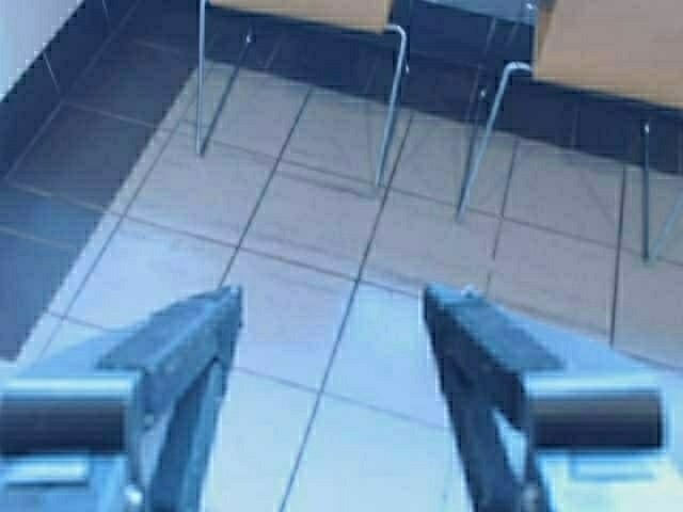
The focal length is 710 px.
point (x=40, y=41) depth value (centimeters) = 159.1
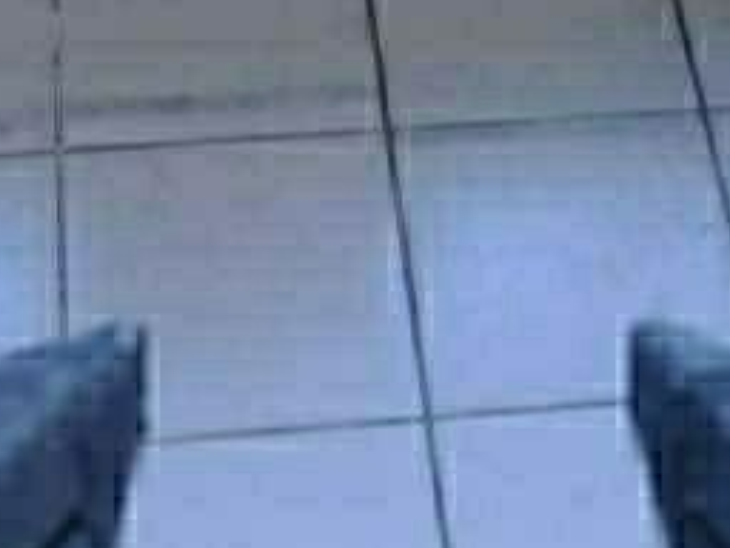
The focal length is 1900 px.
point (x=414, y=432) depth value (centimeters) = 148.7
